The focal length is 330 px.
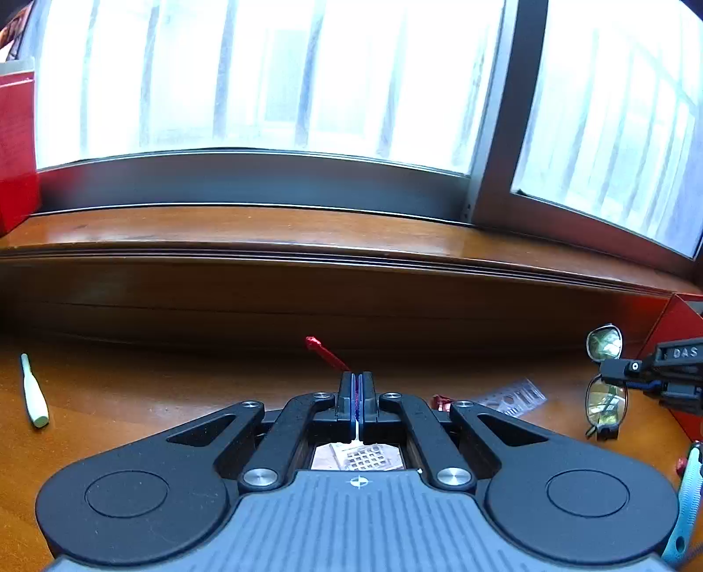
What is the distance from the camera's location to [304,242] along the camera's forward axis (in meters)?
0.25

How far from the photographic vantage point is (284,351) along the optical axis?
0.924 ft

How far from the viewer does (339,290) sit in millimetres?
257

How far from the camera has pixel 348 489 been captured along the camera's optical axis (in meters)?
0.05

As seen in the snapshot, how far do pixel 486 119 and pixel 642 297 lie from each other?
1.042 feet

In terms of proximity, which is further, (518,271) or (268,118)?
(268,118)

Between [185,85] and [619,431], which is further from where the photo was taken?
[185,85]

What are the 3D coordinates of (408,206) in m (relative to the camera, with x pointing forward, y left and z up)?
(0.368, -0.057, 0.109)

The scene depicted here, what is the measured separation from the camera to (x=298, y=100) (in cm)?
38.0

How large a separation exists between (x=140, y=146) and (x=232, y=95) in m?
0.16

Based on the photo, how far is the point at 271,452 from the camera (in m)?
0.07

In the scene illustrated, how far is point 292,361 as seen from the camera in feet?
0.90

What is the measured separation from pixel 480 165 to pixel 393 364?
236 millimetres

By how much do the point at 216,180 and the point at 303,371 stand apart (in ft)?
0.75

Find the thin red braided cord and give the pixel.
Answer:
(327, 354)

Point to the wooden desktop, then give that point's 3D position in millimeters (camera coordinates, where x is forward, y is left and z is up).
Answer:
[131,396], at (208, 180, -76)

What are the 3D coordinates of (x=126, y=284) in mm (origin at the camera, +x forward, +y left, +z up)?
(222, 190, 13)

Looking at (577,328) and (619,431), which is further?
(577,328)

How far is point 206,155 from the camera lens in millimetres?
312
